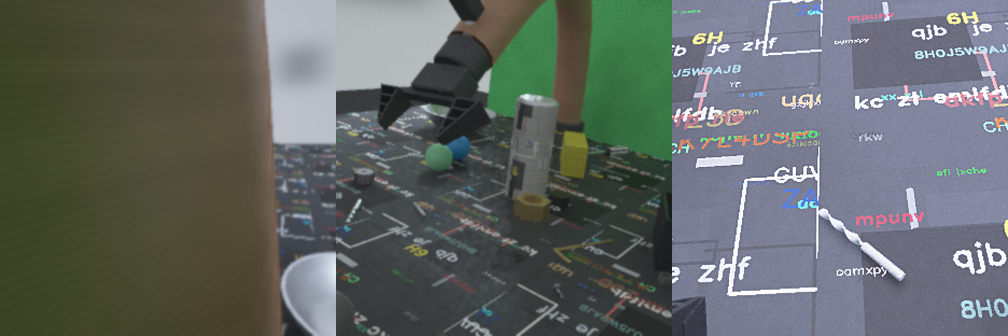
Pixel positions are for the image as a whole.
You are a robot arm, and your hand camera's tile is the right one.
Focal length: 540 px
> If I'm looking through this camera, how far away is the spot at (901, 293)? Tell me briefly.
25.0 centimetres, roughly.
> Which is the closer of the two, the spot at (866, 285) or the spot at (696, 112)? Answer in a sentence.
Pretty sure it's the spot at (866, 285).
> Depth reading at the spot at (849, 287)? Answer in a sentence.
That's 25.4 centimetres.
